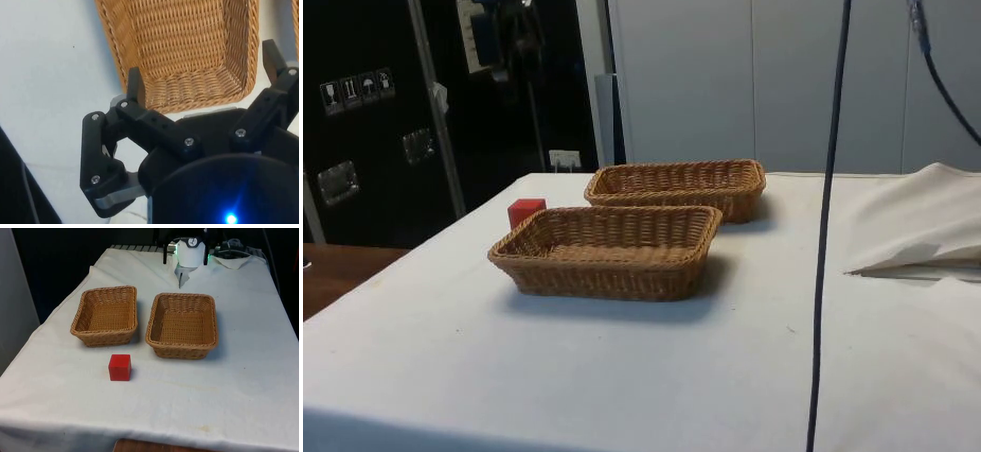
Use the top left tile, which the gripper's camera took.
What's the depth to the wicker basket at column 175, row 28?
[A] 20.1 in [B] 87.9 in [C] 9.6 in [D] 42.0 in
A
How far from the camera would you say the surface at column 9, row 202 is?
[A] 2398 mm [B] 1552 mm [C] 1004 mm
B
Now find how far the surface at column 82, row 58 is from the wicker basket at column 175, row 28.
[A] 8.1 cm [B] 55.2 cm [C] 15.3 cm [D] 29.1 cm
C
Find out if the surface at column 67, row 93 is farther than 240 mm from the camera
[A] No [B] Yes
B
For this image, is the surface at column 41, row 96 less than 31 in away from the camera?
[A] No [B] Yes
B
